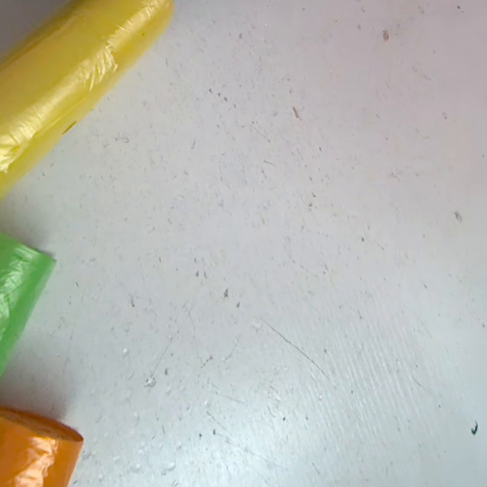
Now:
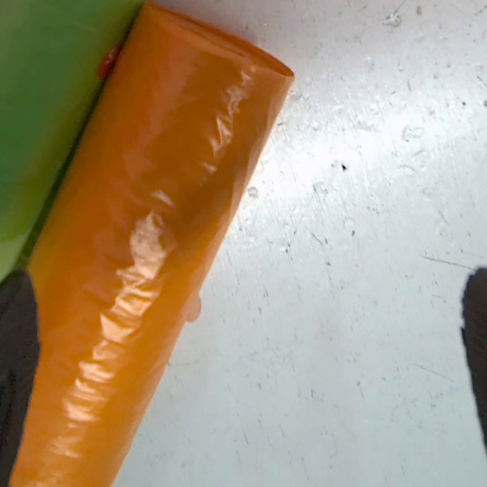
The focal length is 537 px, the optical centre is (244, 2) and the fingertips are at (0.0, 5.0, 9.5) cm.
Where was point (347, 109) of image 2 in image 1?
[122, 458]
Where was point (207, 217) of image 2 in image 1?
out of view
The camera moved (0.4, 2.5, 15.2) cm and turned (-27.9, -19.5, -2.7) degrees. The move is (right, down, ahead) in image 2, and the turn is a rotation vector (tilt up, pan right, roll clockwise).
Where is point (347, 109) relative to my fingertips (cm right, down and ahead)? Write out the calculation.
Same point in image 1: (122, 458)
Lens distortion: small
Corrected for the turn = (122, 458) rotated by (27.9, 19.5, 2.7) degrees = (305, 115)
Parallax in x = 305 − 347 = -42 px
Pixels from centre = 305 − 244 = 61 px
Depth = (focal length × move right − pixels from centre × move ahead) ÷ parallax = (537 × 0.4 − 61 × 15.2) ÷ (-42) = (214.8 − 927.2) ÷ (-42) = -712.4 ÷ (-42) = 17.0 cm
Right of the camera ≈ 3.3 cm
Down from the camera ≈ 3.2 cm
From the fingertips = (right, down, depth) − fingertips = (3.3, 3.2, 17.0) − (0.0, 5.0, 9.5) = (3.3, -1.8, 7.5) cm
Would the fingertips close on that exact spot? no
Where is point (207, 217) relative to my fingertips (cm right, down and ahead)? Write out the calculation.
Same point in image 1: out of view, so can't triangulate
Depth by eye ≈ 13.1 cm
Right of the camera ≈ -0.9 cm
Down from the camera ≈ 4.9 cm
From the fingertips = (right, down, depth) − fingertips = (-0.9, 4.9, 13.1) − (0.0, 5.0, 9.5) = (-0.9, -0.1, 3.6) cm
Would the fingertips close on that exact spot? no
